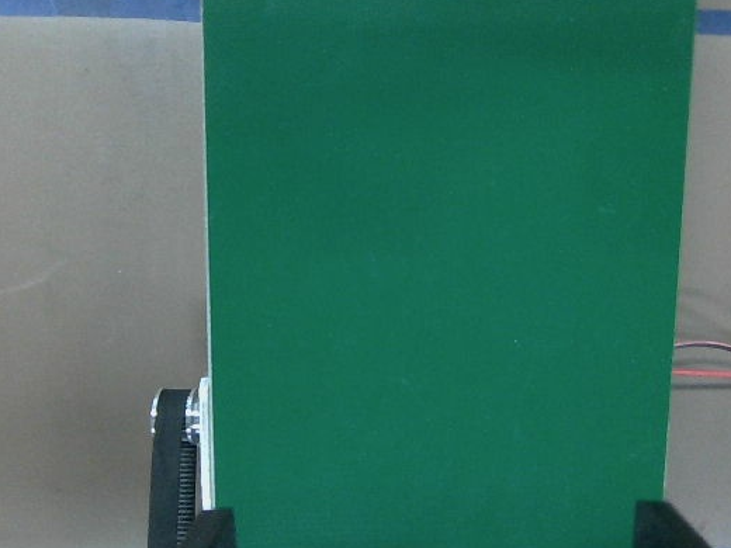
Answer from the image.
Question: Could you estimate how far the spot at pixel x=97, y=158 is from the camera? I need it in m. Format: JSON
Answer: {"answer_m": 0.270}

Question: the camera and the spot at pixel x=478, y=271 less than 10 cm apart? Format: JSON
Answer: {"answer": false}

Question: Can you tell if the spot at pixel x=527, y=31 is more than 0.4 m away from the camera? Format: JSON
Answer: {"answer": false}

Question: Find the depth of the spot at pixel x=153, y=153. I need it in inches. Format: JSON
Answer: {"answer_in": 10.6}

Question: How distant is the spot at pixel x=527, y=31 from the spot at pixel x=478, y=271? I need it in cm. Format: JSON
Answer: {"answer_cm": 7.4}

